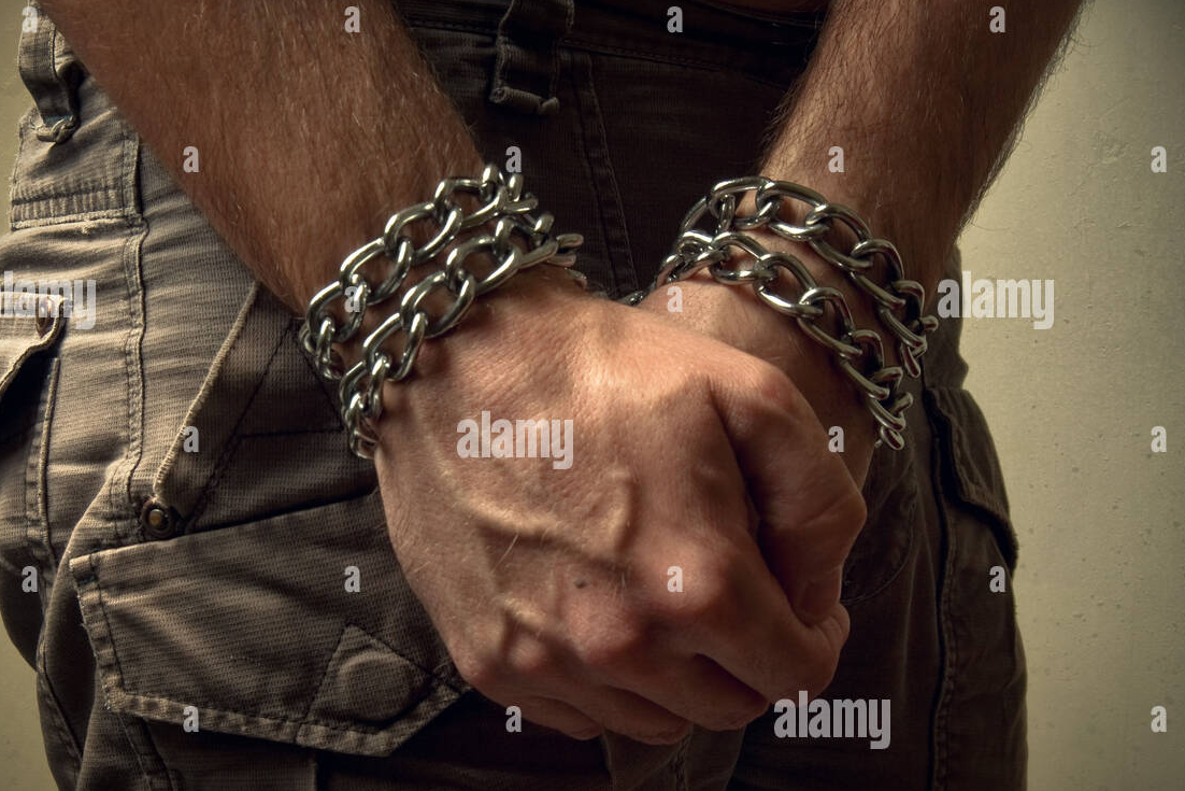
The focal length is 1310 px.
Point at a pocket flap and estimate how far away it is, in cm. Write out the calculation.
Location: (269, 631)
Edges: (80, 603), (451, 662)
Span in the image = √((451 − 80)² + (662 − 603)²) = 376 px
Actual span ≈ 12.3 cm
Distance = focal length × actual span / span in the image = 1310 × 12.3 / 376 = 42.9 cm
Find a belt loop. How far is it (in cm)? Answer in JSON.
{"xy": [50, 74], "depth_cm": 48.2}
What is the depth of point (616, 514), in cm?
35.2
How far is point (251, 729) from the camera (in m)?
0.424
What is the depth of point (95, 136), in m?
0.476
